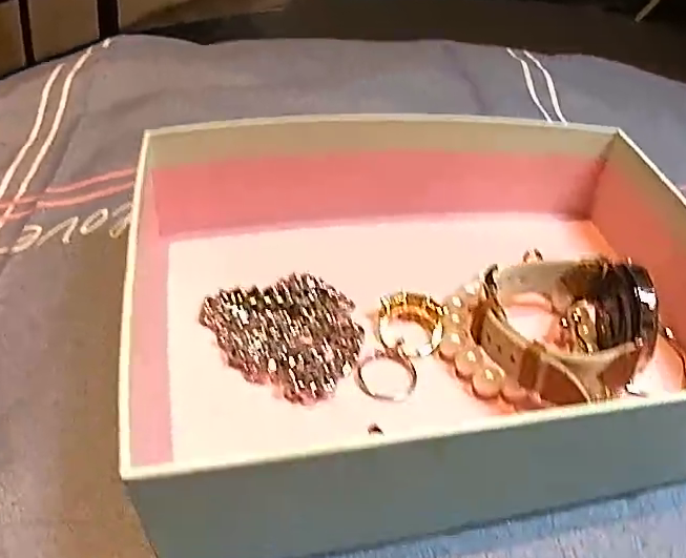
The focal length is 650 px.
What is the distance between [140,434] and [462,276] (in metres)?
0.148

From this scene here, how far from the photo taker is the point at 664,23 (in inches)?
102.17

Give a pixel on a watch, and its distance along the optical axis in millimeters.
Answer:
(582, 326), 222 millimeters

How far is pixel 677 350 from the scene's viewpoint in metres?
0.229

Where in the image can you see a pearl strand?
[477,357]

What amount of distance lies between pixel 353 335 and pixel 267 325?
3.0cm

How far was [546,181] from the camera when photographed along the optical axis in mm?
279

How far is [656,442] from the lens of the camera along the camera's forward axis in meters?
0.159

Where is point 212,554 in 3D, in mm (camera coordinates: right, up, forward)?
(-34, -66, 147)

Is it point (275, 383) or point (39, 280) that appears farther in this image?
point (39, 280)

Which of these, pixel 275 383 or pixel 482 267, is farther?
pixel 482 267

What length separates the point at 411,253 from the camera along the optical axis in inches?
10.25

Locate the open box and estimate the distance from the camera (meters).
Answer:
(445,483), 0.147 meters

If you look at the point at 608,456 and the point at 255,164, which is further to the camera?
the point at 255,164

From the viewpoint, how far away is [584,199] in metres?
0.288

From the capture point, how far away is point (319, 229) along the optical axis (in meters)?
0.269

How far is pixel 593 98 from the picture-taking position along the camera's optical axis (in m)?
0.403

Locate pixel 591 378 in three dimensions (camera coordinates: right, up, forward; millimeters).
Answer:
(77, -30, 190)

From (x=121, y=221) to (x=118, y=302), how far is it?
0.185ft

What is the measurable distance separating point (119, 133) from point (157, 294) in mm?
169
